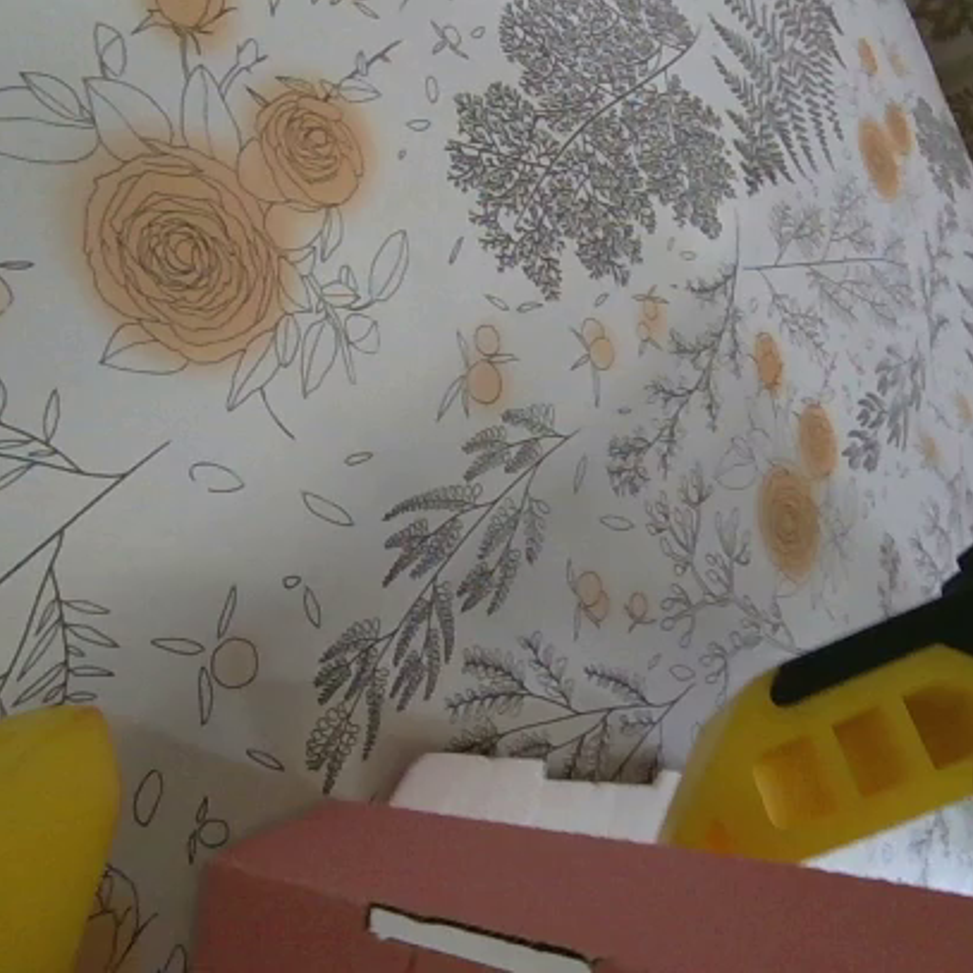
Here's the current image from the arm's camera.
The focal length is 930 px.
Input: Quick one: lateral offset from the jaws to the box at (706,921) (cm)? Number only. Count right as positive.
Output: 1.9
